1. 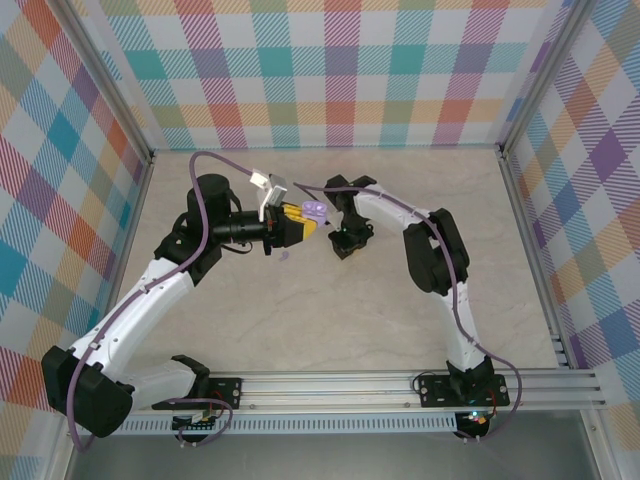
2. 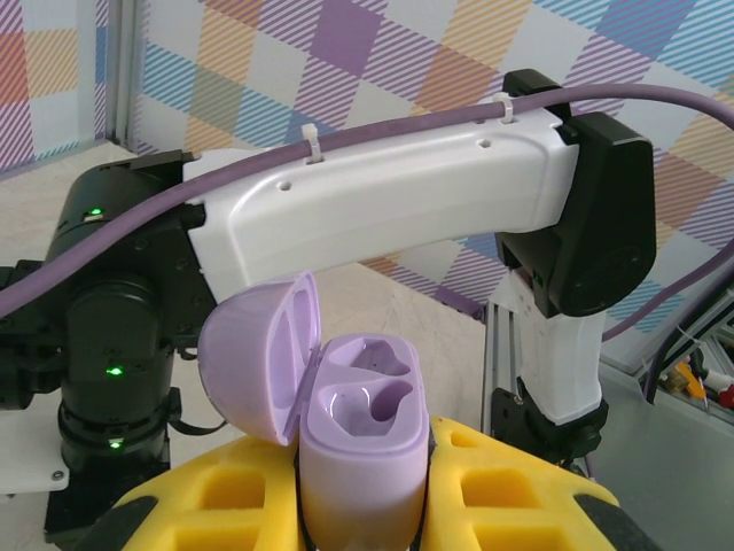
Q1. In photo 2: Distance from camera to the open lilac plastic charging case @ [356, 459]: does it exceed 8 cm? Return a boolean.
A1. false

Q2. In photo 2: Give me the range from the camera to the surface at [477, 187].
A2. 21.2 cm

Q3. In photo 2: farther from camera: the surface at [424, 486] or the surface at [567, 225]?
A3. the surface at [567, 225]

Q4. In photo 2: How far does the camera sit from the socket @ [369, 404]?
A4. 7.6 cm

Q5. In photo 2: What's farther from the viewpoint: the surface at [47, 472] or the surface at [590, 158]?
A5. the surface at [47, 472]

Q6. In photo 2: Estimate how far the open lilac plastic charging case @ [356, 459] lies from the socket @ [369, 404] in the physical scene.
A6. 1.5 cm

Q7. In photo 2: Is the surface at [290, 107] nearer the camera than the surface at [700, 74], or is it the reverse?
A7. the surface at [700, 74]

